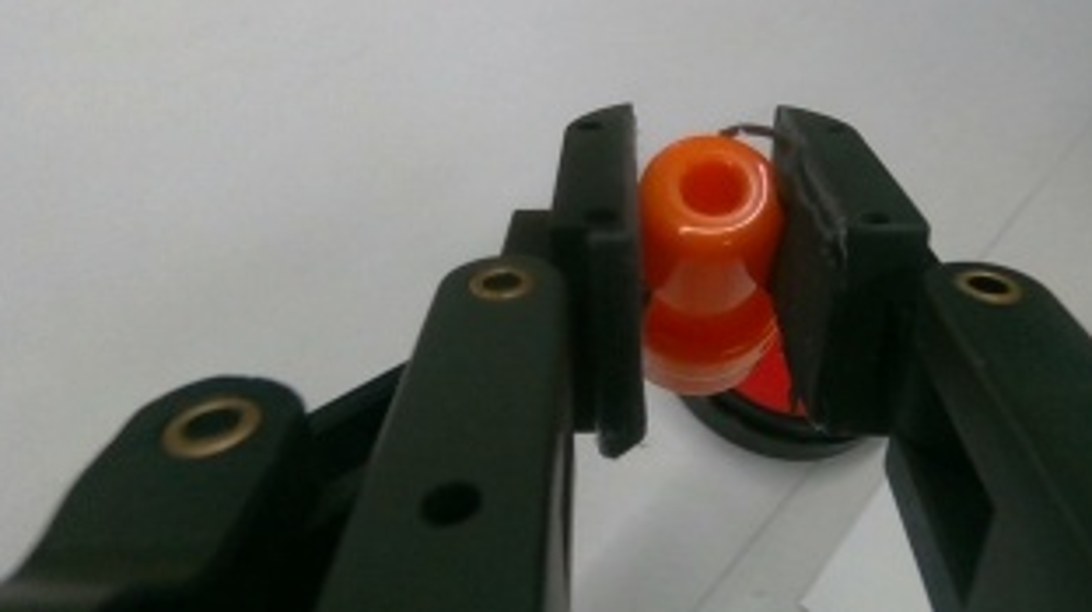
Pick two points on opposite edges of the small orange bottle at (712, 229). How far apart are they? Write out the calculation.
Actual size ≈ 3.7 cm
Edges: (712, 138), (712, 393)
Apparent size = 393 - 138 = 255 px
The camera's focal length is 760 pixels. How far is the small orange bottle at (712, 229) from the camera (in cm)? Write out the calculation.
Distance = focal length × actual size / apparent size = 760 × 3.7 / 255 = 11.0 cm
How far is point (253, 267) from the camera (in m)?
0.20
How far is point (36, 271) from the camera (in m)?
0.19
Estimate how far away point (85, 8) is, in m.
0.24
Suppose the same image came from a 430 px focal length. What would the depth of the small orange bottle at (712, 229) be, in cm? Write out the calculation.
Distance = focal length × actual size / apparent size = 430 × 3.7 / 255 = 6.2 cm
